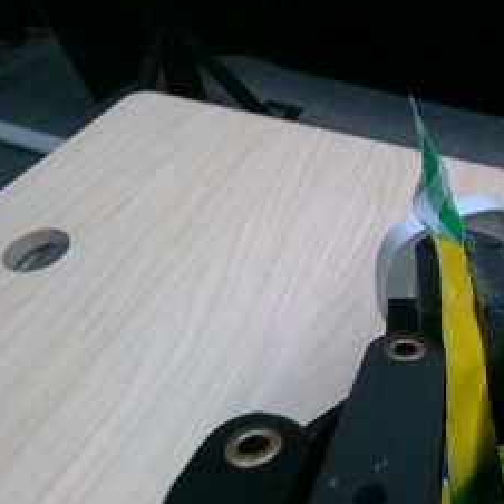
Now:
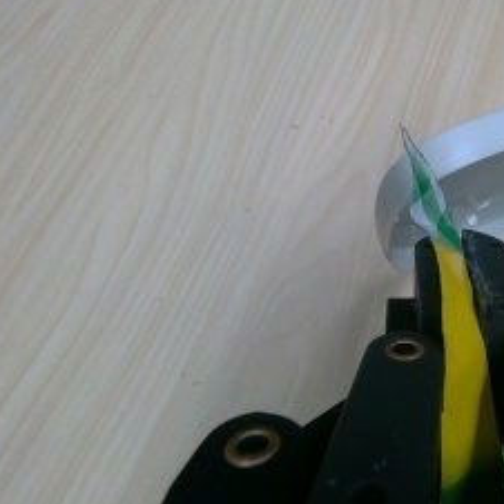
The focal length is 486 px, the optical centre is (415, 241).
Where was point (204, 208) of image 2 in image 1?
[233, 330]
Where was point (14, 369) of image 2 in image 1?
[60, 463]
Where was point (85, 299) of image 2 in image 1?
[129, 403]
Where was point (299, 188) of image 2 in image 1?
[310, 314]
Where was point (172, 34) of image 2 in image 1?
[218, 210]
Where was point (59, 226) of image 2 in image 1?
[115, 346]
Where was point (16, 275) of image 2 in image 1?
[75, 385]
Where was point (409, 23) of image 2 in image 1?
[392, 199]
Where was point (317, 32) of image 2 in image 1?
[325, 207]
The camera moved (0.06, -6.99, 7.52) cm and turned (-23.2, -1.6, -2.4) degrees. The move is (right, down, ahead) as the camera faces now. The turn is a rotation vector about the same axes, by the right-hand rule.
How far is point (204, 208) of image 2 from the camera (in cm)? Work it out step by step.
In image 1: (233, 330)
Lens distortion: small
With the camera's turn undone = (233, 330) rotated by (23.2, 1.6, 2.4) degrees = (247, 123)
Disparity in y = 123 − 208 = -85 px
Pixels from centre = 123 − 241 = -118 px
Depth = (focal length × move down − pixels from centre × move ahead) ÷ disparity = (486 × (-6.99) − (-118) × 7.52) ÷ (-85) = (-3397.14 − (-887.36)) ÷ (-85) = -2509.78 ÷ (-85) = 29.5 cm
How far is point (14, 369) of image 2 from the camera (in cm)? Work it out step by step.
In image 1: (60, 463)
Lens distortion: small
With the camera's turn undone = (60, 463) rotated by (23.2, 1.6, 2.4) degrees = (105, 238)
Disparity in y = 238 − 369 = -131 px
Pixels from centre = 238 − 241 = -3 px
Depth = (focal length × move down − pixels from centre × move ahead) ÷ disparity = (486 × (-6.99) − (-3) × 7.52) ÷ (-131) = (-3397.14 − (-22.56)) ÷ (-131) = -3374.58 ÷ (-131) = 25.8 cm
